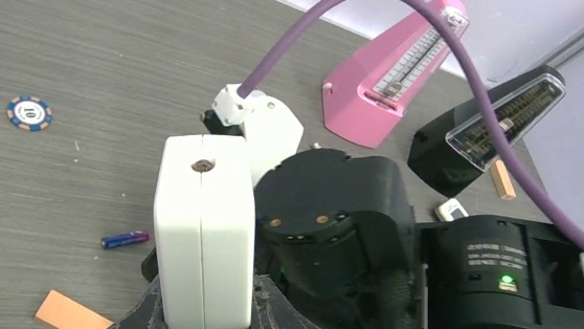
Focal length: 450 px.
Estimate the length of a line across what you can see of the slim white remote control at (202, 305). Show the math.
Physical span: about 1.9 cm
Opposite edges: (162, 305), (251, 305)
Span in the image = 251 - 162 = 89 px
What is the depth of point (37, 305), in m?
0.363
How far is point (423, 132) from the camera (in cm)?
71.1
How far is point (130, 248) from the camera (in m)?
0.422
